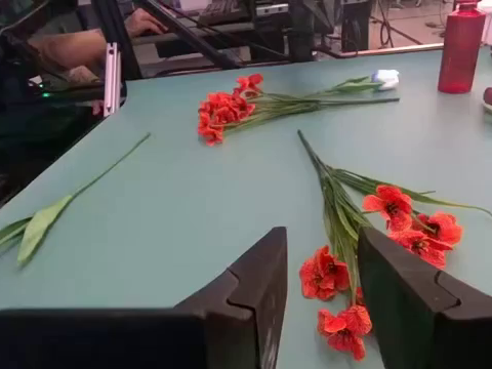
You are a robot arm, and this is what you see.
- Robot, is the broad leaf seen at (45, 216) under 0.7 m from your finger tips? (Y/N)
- Y.
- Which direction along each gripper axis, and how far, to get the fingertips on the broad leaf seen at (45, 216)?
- Left 0.275 m, down 0.097 m, forward 0.218 m.
